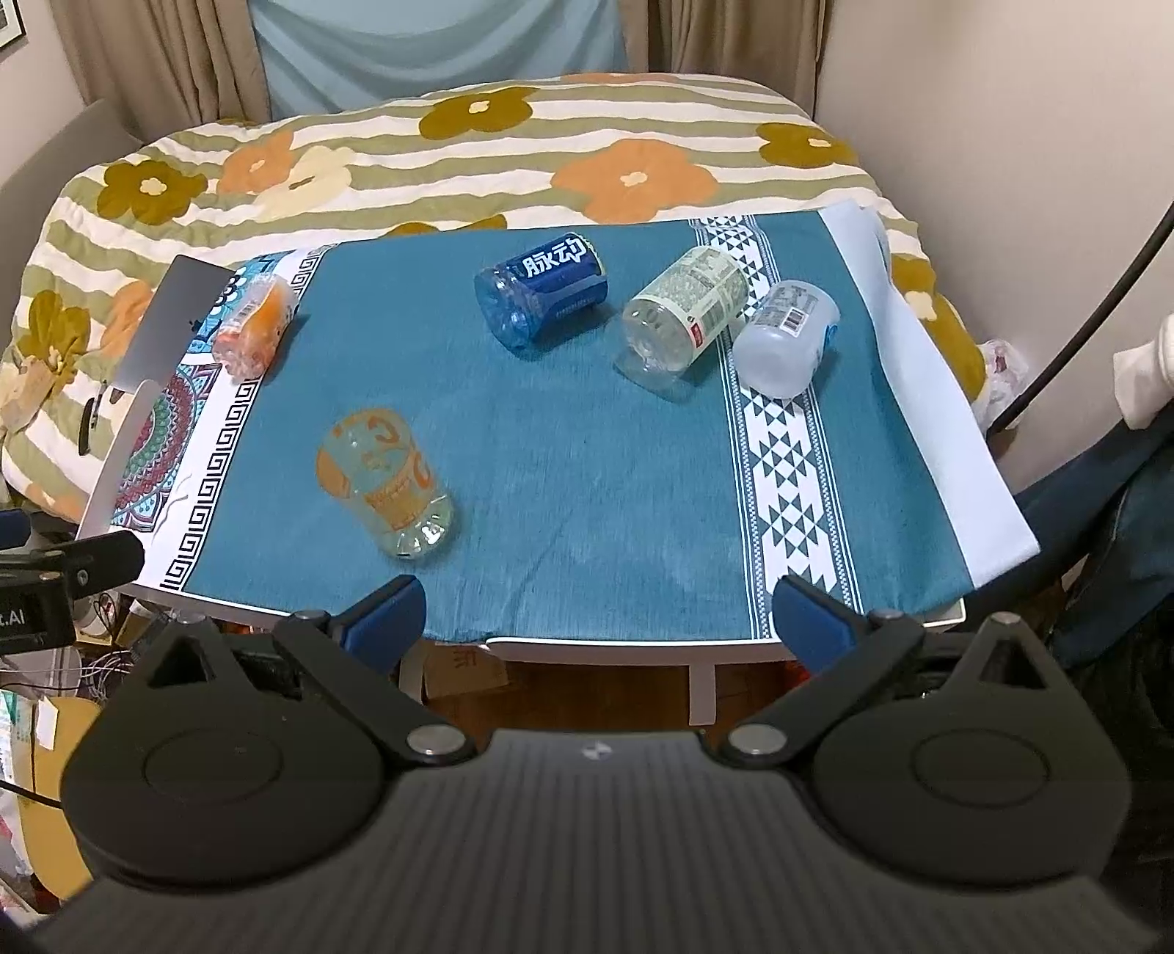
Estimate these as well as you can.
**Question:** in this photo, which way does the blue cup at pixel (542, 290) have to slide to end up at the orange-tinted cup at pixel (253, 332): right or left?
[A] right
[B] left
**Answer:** B

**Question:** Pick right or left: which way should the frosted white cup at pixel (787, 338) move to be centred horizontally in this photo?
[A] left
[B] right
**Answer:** A

